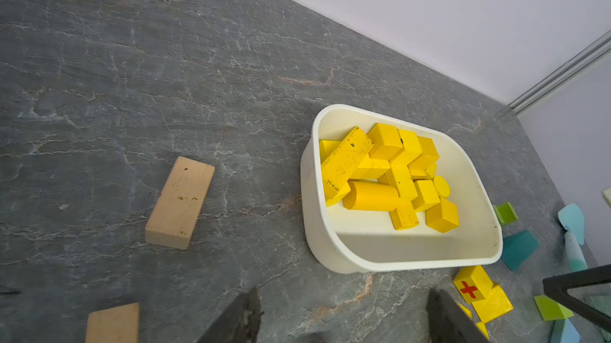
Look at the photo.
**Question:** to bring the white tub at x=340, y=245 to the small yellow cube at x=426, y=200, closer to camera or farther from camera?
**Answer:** farther

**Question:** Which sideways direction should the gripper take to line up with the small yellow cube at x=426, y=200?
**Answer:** right

